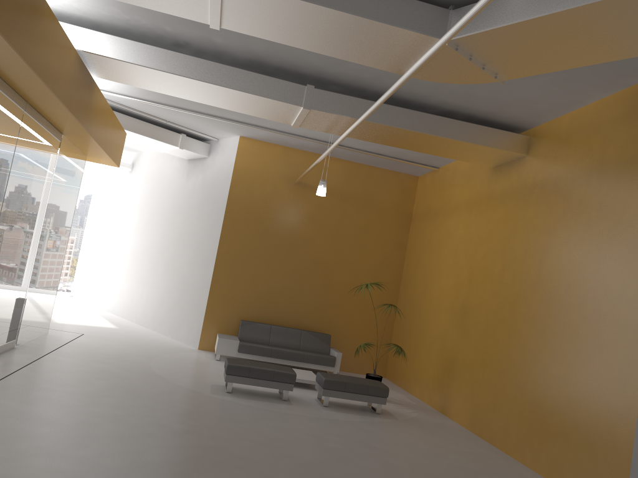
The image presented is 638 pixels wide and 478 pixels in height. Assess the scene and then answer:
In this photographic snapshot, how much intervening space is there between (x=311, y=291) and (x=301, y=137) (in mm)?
3263

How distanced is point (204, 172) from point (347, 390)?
255 inches

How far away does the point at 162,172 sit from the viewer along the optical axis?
46.2ft

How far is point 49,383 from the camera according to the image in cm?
653

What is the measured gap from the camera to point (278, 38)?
5.66 m

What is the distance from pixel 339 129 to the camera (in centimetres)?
815

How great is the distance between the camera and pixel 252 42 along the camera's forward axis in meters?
6.80

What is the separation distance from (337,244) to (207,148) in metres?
3.64

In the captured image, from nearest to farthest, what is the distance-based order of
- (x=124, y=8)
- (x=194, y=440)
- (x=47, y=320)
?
(x=194, y=440) → (x=124, y=8) → (x=47, y=320)

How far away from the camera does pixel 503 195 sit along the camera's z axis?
849 centimetres

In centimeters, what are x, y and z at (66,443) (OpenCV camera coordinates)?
(-214, 174, 470)

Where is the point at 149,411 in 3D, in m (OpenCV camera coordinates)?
(-1.88, 1.91, 6.13)

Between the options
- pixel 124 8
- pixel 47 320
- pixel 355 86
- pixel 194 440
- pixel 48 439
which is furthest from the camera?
pixel 47 320

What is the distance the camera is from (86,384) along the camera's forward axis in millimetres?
6778

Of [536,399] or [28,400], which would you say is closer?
[28,400]

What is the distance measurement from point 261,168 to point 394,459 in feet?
23.5

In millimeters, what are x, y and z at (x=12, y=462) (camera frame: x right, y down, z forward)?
(-2281, 1665, 4107)

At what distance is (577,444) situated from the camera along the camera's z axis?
19.4 feet

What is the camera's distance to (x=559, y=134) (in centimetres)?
733

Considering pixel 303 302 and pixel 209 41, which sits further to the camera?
pixel 303 302

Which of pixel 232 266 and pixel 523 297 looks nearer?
pixel 523 297

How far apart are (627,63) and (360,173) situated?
680 centimetres

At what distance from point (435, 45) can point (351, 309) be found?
8.03 m
